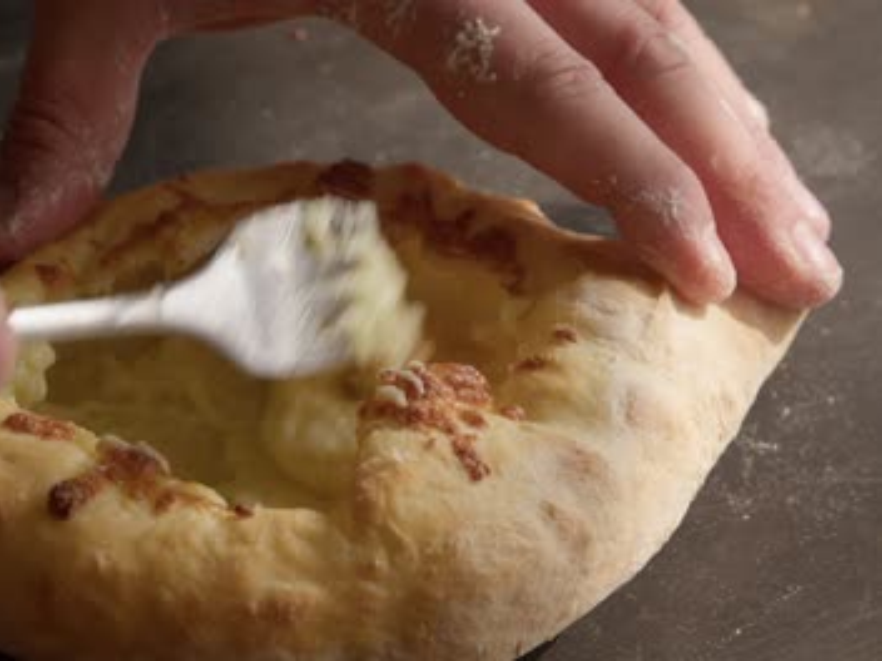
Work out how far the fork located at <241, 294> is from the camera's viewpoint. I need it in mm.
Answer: 452 mm.
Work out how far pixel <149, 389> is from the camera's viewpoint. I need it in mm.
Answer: 469 mm.
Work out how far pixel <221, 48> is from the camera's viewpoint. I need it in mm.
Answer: 632 mm.
